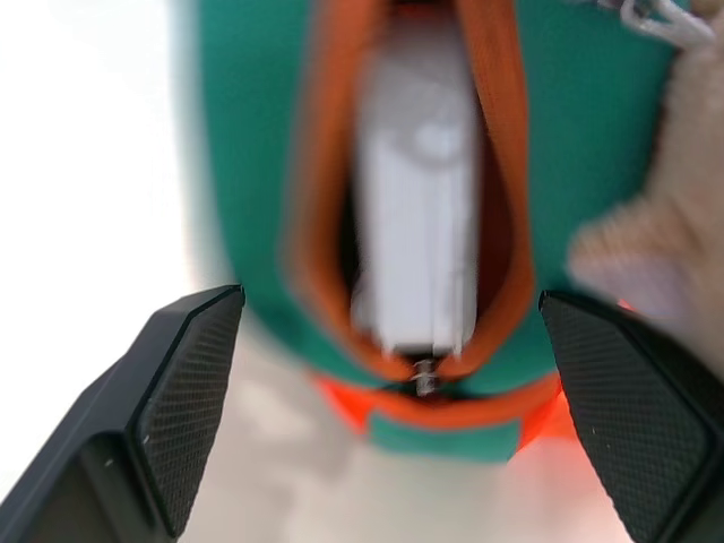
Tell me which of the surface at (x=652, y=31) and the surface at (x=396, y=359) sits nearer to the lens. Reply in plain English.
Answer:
The surface at (x=652, y=31) is closer to the camera.
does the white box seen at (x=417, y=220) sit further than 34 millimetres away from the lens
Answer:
Yes.
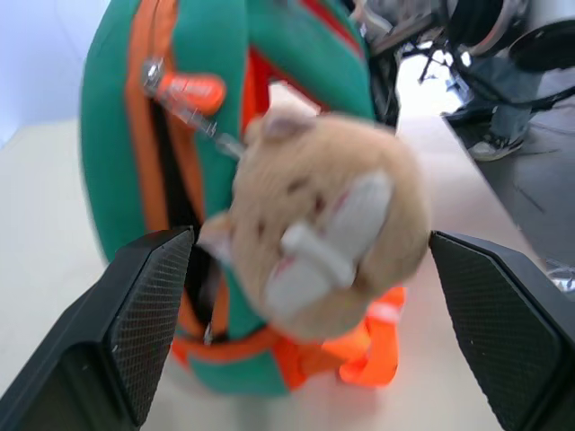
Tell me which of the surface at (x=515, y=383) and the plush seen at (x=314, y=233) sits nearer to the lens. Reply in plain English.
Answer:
The surface at (x=515, y=383) is closer to the camera.
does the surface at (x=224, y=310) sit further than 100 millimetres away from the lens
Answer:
Yes.
